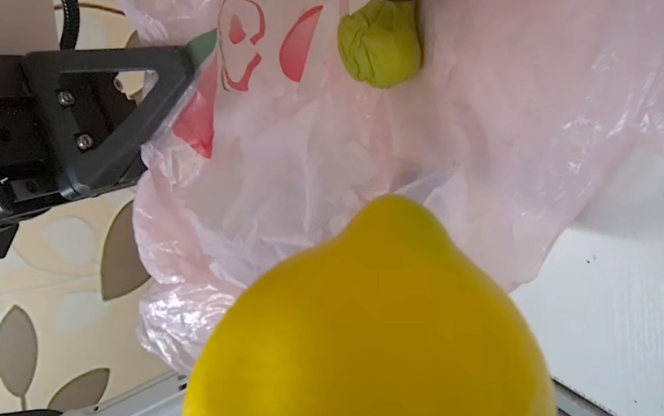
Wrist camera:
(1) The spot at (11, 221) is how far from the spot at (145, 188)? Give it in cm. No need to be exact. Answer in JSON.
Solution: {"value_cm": 7}
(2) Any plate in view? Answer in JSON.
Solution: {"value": false}
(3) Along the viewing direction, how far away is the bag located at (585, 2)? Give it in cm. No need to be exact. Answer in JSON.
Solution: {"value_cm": 25}
